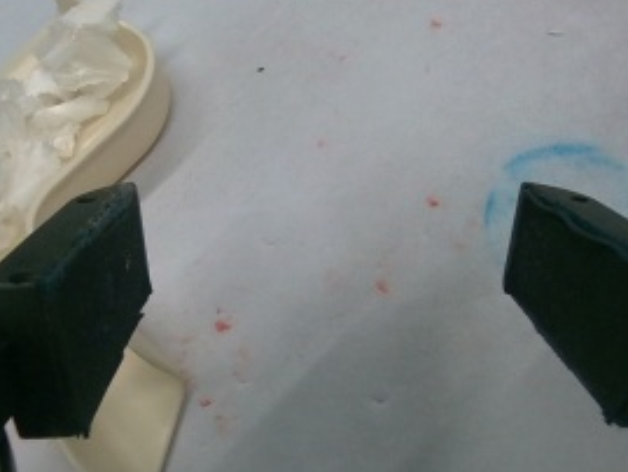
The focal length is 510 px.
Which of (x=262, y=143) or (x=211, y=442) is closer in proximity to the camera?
(x=211, y=442)

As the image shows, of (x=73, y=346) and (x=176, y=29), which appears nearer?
(x=73, y=346)

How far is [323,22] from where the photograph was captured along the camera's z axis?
19.2 cm

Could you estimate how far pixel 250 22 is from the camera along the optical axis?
20.1 cm

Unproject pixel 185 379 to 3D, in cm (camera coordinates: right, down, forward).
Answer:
(-3.5, 3.9, 13.6)

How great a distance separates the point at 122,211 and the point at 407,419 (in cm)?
8.0

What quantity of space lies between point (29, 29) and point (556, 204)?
244mm

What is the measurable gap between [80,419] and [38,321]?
0.058 feet

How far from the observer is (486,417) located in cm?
11.7

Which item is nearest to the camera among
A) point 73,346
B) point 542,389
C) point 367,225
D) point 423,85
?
point 73,346

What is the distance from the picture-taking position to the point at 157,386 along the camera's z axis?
0.448 feet

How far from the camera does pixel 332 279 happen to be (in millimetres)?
142

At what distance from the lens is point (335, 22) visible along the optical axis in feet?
0.625

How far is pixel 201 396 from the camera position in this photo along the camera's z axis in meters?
0.133

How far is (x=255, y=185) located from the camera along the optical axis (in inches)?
6.40

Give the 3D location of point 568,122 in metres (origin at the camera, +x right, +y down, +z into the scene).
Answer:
(0.074, -0.033, 0.150)

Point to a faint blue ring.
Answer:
(563, 178)

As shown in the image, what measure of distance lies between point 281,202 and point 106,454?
8.5 cm
